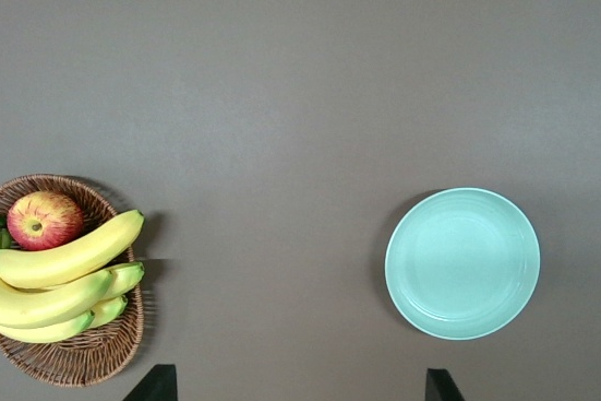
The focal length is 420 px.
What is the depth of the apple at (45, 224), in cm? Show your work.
True span ≈ 6.6 cm
Edge pixels: (45, 191), (45, 248)
Span in pixels = 248 − 191 = 57 px
Depth = focal length × true span / span in pixels = 420 × 6.6 / 57 = 48.6 cm
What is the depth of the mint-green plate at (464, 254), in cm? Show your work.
True span ≈ 19.6 cm
Edge pixels: (385, 263), (539, 263)
Span in pixels = 539 − 385 = 154 px
Depth = focal length × true span / span in pixels = 420 × 19.6 / 154 = 53.5 cm
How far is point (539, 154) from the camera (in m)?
0.540
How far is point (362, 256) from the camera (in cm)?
55.9
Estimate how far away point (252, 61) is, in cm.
52.0
